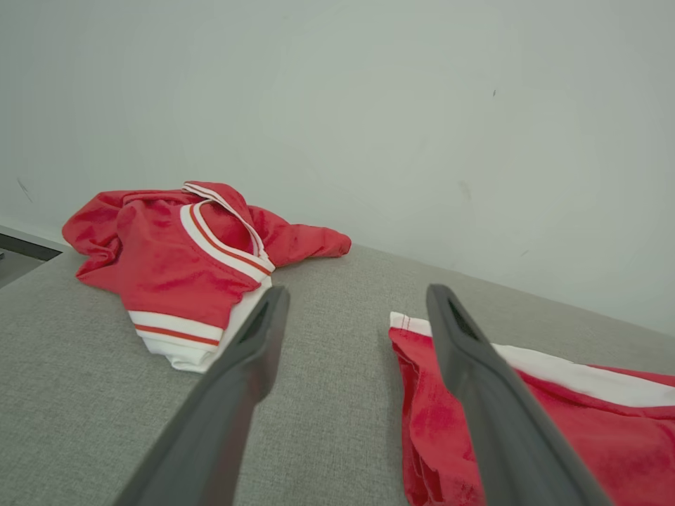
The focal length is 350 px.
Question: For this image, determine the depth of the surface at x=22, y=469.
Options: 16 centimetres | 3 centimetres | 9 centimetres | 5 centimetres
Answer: 16 centimetres

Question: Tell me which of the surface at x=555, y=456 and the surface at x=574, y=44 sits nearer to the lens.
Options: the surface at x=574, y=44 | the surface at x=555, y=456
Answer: the surface at x=555, y=456

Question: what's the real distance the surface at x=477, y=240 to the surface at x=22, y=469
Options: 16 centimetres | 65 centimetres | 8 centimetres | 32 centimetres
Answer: 65 centimetres

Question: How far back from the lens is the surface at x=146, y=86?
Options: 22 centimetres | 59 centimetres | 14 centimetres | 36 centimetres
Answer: 59 centimetres

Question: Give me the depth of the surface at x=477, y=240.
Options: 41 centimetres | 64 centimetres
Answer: 64 centimetres

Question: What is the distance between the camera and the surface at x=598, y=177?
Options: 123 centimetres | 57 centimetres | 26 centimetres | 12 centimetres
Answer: 57 centimetres

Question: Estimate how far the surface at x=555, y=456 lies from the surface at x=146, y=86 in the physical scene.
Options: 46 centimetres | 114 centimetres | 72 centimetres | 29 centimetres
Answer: 72 centimetres

